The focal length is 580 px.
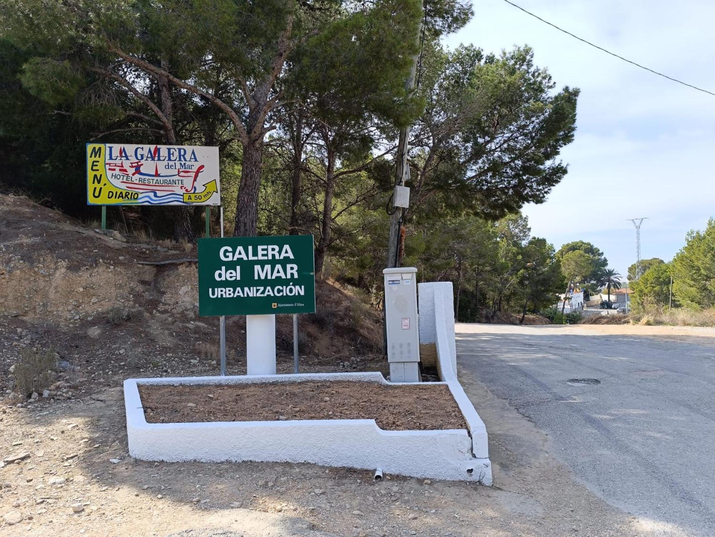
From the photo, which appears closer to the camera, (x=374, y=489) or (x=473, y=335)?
(x=374, y=489)

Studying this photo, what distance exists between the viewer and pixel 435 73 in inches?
620

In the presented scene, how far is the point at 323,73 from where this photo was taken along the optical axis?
35.6 ft

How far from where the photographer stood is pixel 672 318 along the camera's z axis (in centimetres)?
2434

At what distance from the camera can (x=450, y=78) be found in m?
16.1

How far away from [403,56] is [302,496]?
28.5 feet

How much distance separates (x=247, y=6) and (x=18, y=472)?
29.8 feet

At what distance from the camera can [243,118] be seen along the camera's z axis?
15.3 m

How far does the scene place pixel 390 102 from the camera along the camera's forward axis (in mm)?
10930

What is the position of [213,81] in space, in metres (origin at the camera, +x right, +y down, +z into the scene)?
(-3.04, -3.94, 12.20)

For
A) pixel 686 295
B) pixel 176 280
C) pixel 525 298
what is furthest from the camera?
pixel 525 298

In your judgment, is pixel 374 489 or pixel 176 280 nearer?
pixel 374 489

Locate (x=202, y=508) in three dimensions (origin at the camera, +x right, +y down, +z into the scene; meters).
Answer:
(-1.16, 1.80, 4.32)

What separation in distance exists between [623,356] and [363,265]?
9.46 metres

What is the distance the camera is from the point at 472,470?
5.12 meters

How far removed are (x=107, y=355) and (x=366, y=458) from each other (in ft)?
20.5

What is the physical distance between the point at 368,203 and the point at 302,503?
14.8 m

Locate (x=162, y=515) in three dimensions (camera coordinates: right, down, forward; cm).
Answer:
(-141, 179, 419)

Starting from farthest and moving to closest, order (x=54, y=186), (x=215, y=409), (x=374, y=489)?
(x=54, y=186), (x=215, y=409), (x=374, y=489)

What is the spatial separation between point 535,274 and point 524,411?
52.3m

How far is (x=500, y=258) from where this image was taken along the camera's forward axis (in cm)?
5184

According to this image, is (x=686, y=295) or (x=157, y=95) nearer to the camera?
(x=157, y=95)

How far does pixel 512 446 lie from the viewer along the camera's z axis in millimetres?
6137
